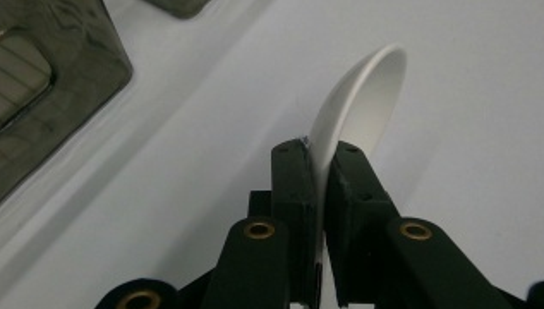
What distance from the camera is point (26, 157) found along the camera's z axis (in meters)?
0.161

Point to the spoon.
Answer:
[364, 100]

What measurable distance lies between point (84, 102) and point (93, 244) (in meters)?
0.065

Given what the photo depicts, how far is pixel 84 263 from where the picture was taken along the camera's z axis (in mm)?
154

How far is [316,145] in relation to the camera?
102 mm

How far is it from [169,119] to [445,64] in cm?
15.0

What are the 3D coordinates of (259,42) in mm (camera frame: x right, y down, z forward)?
(-7, -62, 206)

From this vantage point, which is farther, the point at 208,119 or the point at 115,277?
the point at 208,119

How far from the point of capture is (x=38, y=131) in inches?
6.25

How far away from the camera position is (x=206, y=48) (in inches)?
8.00

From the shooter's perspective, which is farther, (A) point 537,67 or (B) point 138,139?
(A) point 537,67

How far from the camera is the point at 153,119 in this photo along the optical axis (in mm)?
184

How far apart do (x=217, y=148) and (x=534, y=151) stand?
155 millimetres

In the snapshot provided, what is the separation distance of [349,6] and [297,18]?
0.033 meters

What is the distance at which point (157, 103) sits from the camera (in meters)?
0.187

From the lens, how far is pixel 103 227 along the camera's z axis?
0.526 ft

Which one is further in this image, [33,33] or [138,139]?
[138,139]

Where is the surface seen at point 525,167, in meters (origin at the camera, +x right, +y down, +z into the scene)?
(0.122, 0.006, 0.175)
